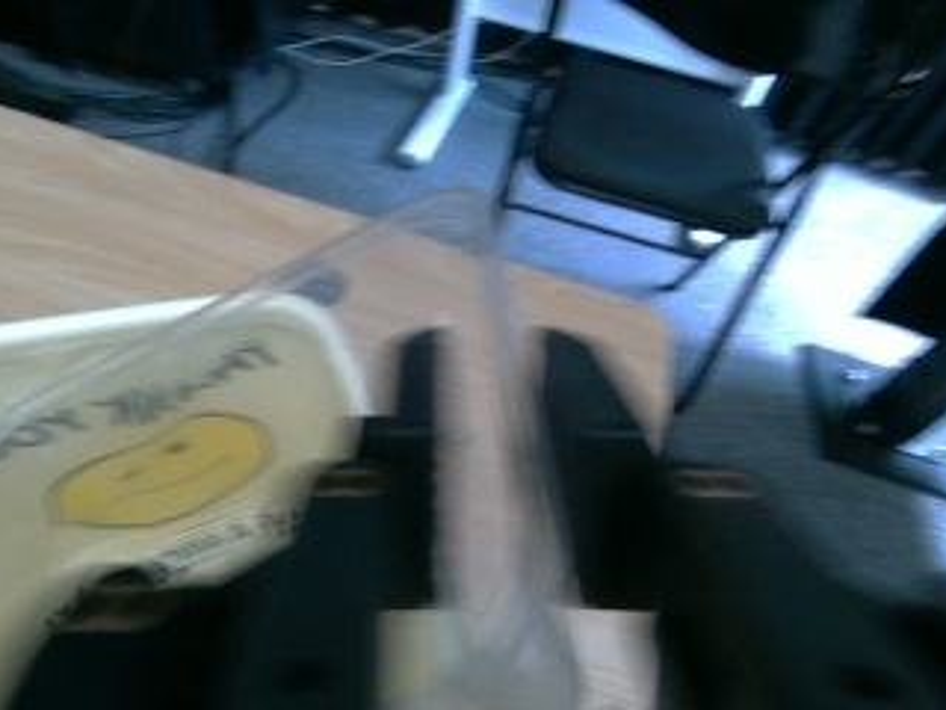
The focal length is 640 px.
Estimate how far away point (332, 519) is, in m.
0.07
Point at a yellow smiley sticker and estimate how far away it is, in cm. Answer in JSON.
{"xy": [164, 471], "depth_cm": 27.2}
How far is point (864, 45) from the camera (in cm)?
70.1
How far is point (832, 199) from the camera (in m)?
1.78
